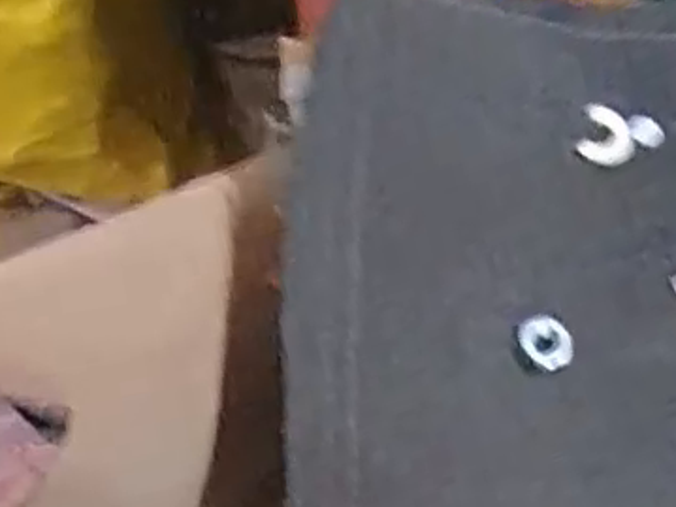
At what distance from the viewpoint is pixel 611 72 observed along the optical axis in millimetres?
342

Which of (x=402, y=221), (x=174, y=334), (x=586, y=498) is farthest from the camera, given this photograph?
(x=174, y=334)

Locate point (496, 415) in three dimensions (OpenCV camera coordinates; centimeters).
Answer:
(4.2, 4.3, 29.5)

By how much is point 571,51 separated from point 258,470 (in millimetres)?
170

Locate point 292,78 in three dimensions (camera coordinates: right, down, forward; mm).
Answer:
(-14, -56, 350)

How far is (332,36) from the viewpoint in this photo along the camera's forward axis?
341 mm

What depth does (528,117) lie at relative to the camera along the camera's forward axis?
33.4 centimetres

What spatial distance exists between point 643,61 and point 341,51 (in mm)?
96

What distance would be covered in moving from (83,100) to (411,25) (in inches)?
20.69

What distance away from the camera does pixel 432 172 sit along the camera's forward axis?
323 mm

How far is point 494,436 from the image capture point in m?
0.292

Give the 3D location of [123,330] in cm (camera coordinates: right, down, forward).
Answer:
(-6.9, 2.5, 36.3)

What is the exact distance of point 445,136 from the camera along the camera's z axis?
327 millimetres

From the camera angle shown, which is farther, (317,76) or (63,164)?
(63,164)

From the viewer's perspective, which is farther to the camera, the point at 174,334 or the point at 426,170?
the point at 174,334

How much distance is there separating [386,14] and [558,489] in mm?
149

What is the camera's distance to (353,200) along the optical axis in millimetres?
321

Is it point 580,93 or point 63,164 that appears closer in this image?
point 580,93

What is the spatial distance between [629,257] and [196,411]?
0.145m

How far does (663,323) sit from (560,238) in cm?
3.8

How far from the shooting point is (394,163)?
1.067ft

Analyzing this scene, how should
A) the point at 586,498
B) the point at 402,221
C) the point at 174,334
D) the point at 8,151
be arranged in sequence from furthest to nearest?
the point at 8,151
the point at 174,334
the point at 402,221
the point at 586,498

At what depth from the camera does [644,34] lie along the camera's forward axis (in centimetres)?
34.6
